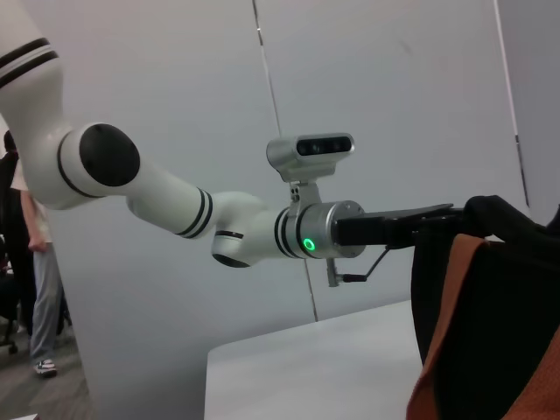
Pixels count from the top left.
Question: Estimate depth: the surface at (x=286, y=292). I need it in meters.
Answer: 0.907 m

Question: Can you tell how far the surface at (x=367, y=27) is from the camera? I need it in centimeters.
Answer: 89.8 cm

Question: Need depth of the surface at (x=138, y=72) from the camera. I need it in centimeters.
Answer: 85.0 cm

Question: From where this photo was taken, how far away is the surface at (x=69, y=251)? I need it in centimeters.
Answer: 84.8 cm

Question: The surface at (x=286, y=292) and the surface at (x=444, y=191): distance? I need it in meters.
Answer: 0.332 m

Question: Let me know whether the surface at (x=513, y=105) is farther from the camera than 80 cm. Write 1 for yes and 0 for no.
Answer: 1

